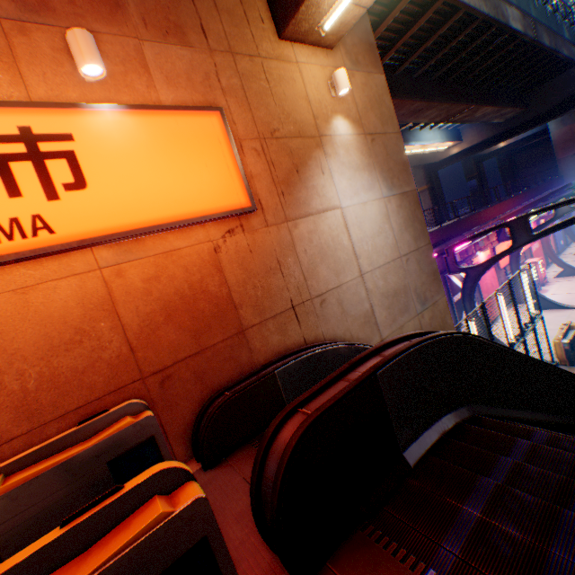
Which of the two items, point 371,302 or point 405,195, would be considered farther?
point 405,195

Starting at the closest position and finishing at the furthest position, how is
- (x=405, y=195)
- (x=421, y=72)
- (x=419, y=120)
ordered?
1. (x=405, y=195)
2. (x=421, y=72)
3. (x=419, y=120)

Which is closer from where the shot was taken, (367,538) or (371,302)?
(367,538)

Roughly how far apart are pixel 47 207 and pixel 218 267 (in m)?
2.12

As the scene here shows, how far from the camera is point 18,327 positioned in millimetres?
3117

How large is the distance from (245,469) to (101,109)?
4.71 m

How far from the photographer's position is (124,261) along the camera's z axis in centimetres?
374

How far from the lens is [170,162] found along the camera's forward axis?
400cm

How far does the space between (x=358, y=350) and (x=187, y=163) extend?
4.15 metres

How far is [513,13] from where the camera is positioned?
14.3 meters

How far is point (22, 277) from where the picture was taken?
10.4 ft

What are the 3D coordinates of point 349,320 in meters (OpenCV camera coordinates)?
(1.28, 0.67, 5.89)

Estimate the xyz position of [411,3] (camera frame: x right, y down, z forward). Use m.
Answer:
(4.51, -10.39, 10.50)

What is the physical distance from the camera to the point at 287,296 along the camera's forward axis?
509 centimetres

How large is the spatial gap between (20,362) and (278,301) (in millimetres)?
3351

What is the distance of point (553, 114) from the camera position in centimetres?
2503

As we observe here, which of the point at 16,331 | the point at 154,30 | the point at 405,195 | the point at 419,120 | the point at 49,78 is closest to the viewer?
the point at 16,331

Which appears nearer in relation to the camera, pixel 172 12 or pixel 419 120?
pixel 172 12

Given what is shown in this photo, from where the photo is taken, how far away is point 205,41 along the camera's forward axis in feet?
15.4

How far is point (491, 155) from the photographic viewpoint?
4044cm

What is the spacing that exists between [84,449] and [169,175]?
11.0 feet

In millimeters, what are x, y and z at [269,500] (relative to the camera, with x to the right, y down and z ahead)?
(-136, 1579, 2127)

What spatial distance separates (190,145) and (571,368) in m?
16.8
